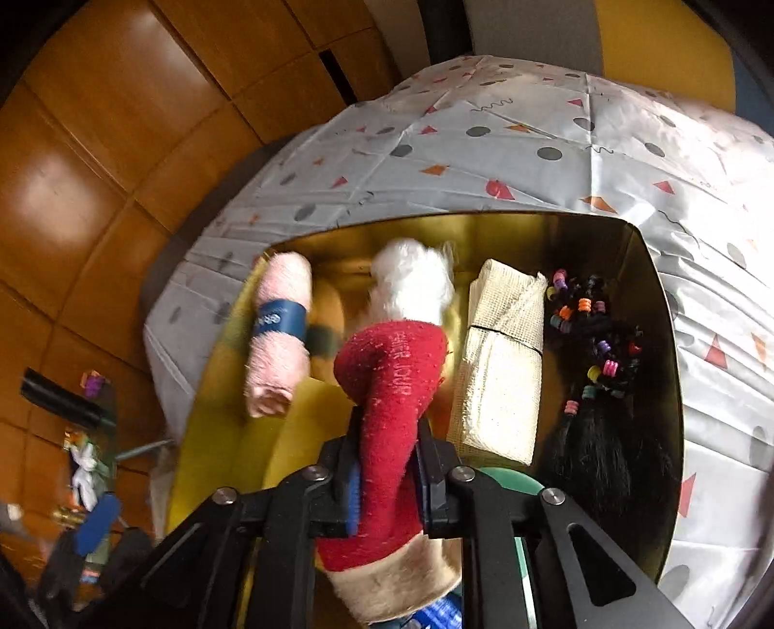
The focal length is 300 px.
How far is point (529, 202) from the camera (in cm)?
20.8
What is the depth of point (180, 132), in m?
0.506
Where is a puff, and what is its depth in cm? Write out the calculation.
Position in the image: (411, 281)
Edge pixels: (375, 280), (452, 283)
Size in the image = sqrt((452 - 375)^2 + (283 - 280)^2) = 77 px
True size: about 4.3 cm
Depth = focal length * true size / size in the image = 300 * 4.3 / 77 = 16.8 cm
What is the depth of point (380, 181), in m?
0.299
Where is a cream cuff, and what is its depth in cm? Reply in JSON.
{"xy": [396, 579], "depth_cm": 8.6}
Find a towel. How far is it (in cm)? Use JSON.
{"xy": [281, 334], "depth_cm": 18.5}
